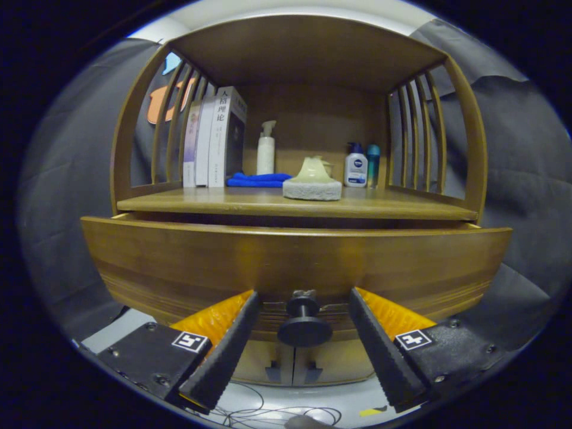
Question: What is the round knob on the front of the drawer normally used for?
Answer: It is used to pull the drawer open or push it shut.

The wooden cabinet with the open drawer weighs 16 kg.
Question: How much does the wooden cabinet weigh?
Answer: 16 kg

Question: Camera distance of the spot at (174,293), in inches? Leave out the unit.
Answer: 5.9

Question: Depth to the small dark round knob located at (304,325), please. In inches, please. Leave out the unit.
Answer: 4.0

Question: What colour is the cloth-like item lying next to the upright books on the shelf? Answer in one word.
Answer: Blue

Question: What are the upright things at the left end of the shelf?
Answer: They are books standing on their ends.

